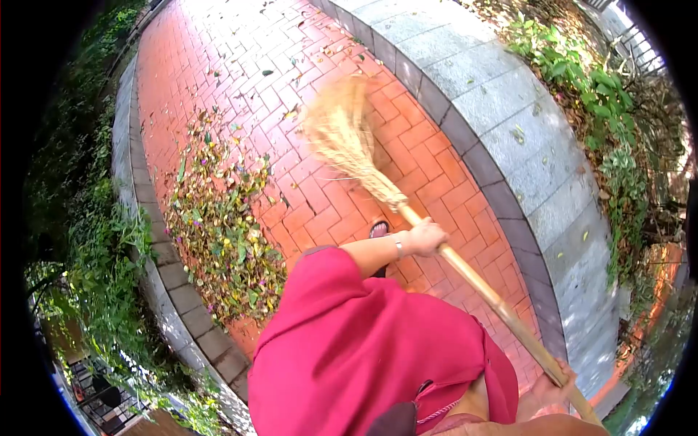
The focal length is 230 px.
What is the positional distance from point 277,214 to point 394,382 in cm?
118.5

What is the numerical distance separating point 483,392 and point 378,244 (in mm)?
306

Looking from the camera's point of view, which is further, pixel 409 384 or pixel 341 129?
pixel 341 129

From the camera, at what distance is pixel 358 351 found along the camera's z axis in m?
0.158

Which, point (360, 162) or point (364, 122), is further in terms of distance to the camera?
point (364, 122)

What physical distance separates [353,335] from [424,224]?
1.225 feet

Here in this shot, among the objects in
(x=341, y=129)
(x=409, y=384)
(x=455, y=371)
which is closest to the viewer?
(x=409, y=384)

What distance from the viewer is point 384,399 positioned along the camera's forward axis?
0.446ft

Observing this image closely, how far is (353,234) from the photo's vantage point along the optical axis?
3.835 feet

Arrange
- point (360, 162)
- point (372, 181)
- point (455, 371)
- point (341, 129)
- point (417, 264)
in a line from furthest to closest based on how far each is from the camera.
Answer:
point (417, 264)
point (341, 129)
point (360, 162)
point (372, 181)
point (455, 371)

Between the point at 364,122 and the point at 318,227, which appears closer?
the point at 364,122

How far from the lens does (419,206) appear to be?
1.124 meters

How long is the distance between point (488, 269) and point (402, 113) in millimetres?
1014

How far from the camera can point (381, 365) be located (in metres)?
0.155

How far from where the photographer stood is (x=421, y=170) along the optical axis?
1.109 meters

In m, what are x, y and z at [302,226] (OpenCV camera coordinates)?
(-0.332, -0.014, 1.188)

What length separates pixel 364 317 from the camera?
200 mm

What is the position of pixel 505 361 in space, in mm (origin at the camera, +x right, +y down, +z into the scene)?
(191, 179, 218)

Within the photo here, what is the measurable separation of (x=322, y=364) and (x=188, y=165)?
1.795 m

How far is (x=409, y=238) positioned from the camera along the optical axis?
1.483 ft

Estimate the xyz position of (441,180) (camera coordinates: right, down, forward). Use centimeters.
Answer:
(40.5, -25.7, 110.5)

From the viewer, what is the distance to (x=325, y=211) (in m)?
1.174

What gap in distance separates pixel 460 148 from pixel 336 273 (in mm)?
1055
